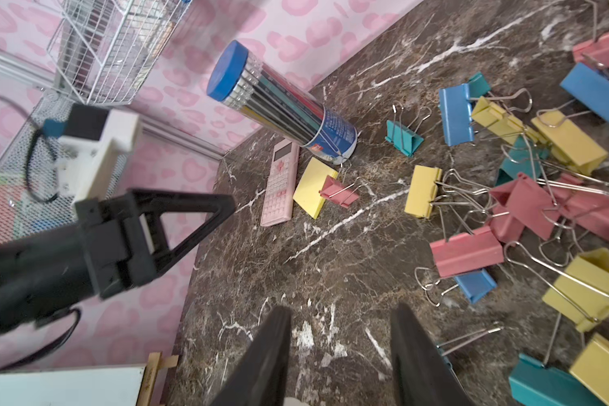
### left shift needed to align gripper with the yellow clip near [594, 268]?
no

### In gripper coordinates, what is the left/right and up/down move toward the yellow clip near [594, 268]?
Go 5.9 inches right and 1.3 inches down.

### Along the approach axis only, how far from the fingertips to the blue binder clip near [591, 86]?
5.9 inches forward.

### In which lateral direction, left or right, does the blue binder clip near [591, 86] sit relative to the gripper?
The answer is right.

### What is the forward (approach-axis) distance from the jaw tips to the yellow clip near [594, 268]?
2.2 inches from the fingertips.

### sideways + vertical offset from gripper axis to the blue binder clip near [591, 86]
Shift 7.7 inches right and 1.8 inches up.

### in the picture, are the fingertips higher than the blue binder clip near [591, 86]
No.

